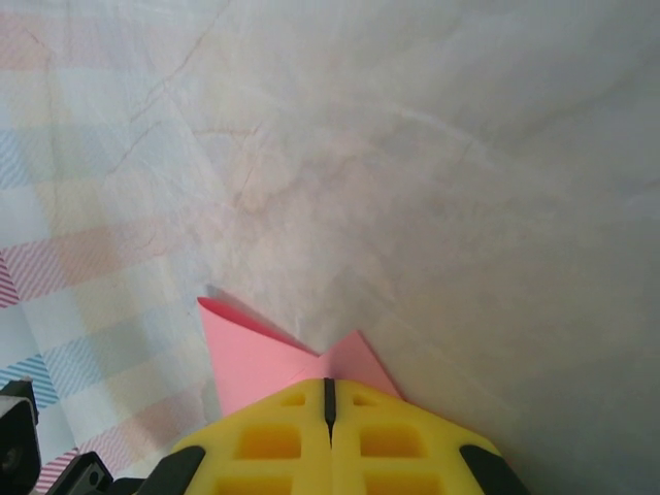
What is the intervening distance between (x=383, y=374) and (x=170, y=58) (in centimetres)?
9.3

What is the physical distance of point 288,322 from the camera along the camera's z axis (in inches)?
3.98

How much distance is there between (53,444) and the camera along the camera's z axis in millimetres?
633

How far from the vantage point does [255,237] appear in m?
0.100

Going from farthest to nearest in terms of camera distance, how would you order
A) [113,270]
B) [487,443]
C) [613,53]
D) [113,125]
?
[113,270] → [113,125] → [487,443] → [613,53]

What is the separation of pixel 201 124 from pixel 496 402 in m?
0.090

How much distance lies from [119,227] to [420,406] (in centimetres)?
14.6

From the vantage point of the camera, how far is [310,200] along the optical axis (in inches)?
3.22

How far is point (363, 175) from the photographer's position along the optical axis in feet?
0.232

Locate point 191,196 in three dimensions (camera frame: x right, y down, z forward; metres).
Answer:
(-0.039, -0.015, 0.118)

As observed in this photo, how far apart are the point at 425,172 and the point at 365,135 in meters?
0.013

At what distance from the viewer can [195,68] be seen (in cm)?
9.7

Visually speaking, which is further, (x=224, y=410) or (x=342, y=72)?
(x=224, y=410)

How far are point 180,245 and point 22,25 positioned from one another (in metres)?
0.144

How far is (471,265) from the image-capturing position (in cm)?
6.1

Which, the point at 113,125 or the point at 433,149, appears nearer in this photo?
the point at 433,149

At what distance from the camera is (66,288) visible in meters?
0.299

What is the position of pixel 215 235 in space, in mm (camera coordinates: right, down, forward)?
(-31, -4, 114)

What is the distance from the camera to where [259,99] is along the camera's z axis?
0.275 feet

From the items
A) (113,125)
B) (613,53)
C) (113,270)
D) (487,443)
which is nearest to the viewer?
(613,53)

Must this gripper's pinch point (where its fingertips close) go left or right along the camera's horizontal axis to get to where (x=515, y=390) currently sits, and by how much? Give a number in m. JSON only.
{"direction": "right", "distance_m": 0.028}

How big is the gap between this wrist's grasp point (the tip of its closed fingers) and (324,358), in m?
0.010

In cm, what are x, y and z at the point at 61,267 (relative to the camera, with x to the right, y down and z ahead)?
(-19.0, 1.3, 28.9)

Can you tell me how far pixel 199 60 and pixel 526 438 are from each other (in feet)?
0.332

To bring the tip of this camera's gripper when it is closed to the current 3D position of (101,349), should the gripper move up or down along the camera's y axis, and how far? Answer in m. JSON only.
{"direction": "down", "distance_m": 0.033}

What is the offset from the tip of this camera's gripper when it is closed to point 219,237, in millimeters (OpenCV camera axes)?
(-31, -38, 20)

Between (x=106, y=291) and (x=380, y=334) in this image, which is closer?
(x=380, y=334)
